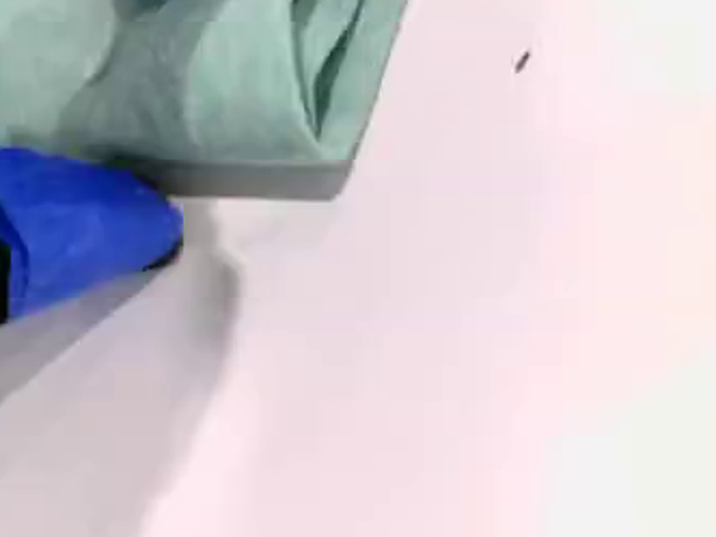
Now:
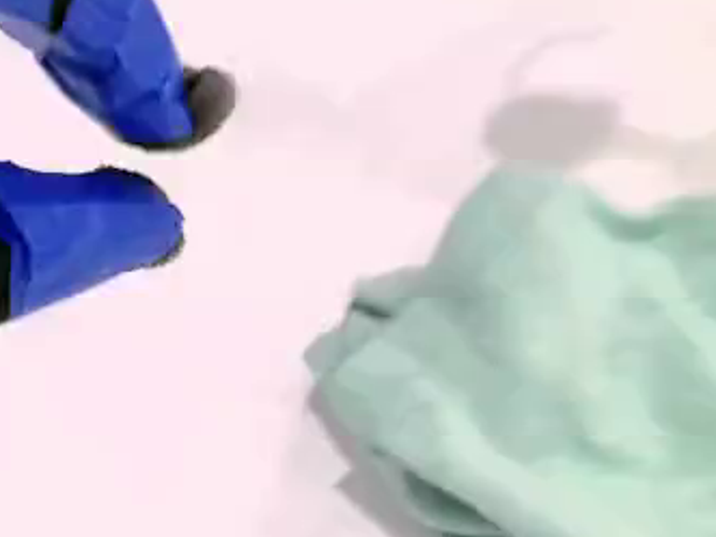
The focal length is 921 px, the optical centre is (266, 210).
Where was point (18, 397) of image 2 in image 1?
out of view
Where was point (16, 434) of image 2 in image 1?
out of view
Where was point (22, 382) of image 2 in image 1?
out of view
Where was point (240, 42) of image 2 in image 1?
out of view
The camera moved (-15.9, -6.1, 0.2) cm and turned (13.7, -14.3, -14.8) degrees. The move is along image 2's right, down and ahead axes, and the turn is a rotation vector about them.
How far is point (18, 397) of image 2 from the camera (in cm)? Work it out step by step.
In image 1: out of view, so can't triangulate
Estimated depth ≈ 33.4 cm
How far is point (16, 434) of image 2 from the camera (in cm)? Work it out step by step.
In image 1: out of view, so can't triangulate
Estimated depth ≈ 32.3 cm
